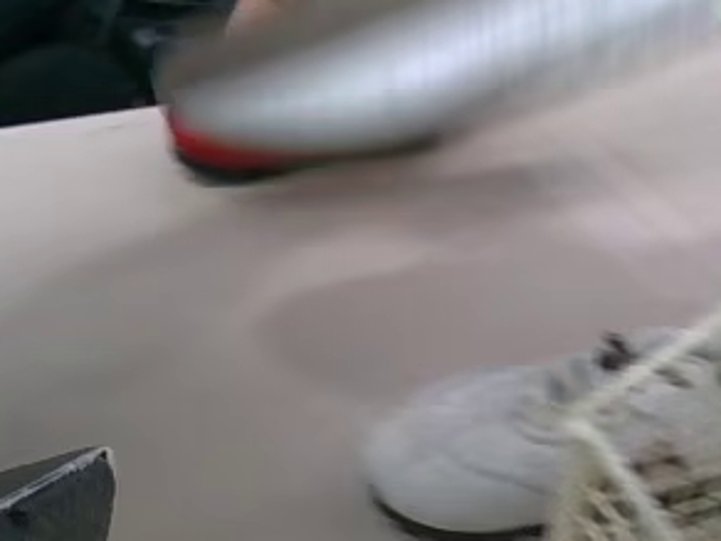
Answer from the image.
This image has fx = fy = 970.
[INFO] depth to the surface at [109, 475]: 4.0 in
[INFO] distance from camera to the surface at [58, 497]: 3.4 in
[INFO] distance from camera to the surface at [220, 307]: 17.5 in
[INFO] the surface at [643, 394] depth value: 11.9 in
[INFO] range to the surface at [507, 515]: 12.0 in
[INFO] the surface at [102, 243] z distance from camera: 19.5 in
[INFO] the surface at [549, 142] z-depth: 22.4 in
